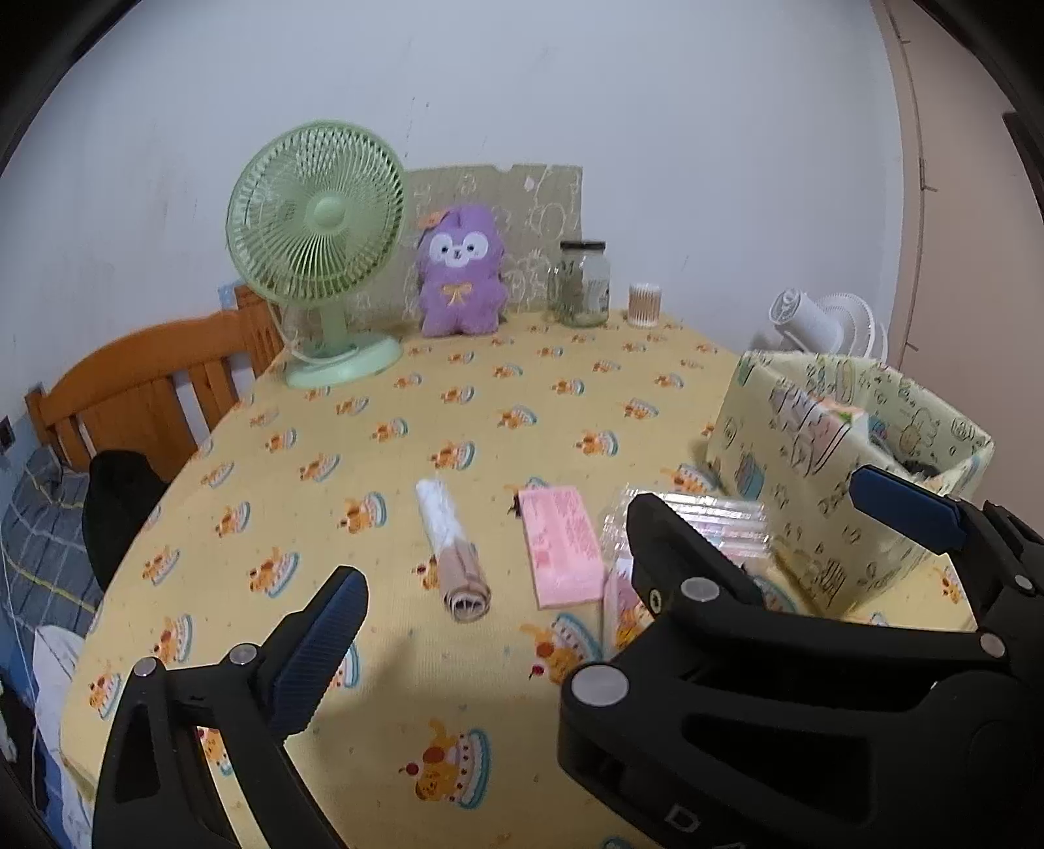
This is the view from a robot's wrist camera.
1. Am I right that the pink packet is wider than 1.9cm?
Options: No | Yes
Yes
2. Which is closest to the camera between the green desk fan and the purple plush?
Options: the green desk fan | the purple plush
the green desk fan
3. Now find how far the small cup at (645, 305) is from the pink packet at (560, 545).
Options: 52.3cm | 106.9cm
52.3cm
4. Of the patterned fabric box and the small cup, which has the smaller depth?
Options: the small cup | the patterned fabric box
the patterned fabric box
